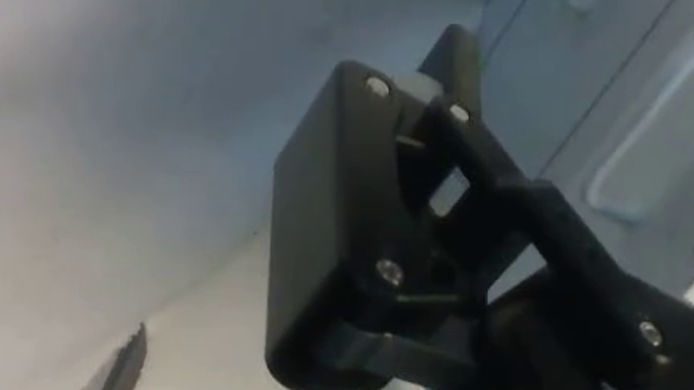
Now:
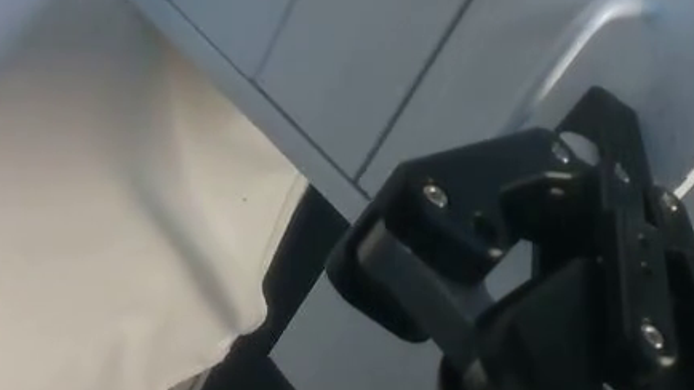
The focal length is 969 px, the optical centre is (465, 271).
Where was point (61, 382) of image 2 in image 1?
out of view
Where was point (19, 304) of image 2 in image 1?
out of view
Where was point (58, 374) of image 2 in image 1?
out of view
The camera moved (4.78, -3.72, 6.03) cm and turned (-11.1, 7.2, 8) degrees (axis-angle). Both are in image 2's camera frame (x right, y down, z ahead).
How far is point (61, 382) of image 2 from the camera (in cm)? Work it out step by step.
In image 1: out of view, so can't triangulate
Estimated depth ~ 81.5 cm
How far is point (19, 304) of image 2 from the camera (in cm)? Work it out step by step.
In image 1: out of view, so can't triangulate
Estimated depth ~ 68.2 cm
